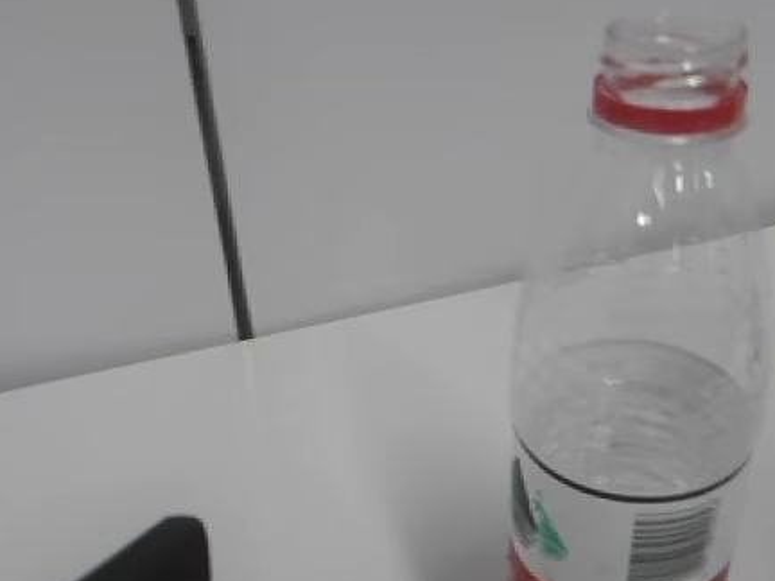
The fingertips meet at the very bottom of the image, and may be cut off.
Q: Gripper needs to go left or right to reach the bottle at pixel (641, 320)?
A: Right
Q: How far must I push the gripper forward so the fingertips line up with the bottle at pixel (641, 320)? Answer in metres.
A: 0.075 metres
